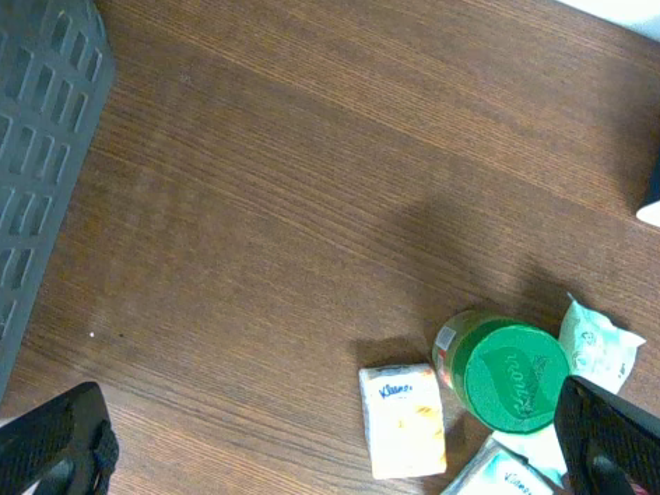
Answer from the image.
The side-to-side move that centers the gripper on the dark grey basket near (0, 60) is 17 cm to the left.
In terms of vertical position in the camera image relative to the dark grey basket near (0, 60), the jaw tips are further down.
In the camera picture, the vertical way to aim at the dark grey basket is up.
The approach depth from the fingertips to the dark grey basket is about 17 cm.
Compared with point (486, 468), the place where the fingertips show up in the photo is higher.
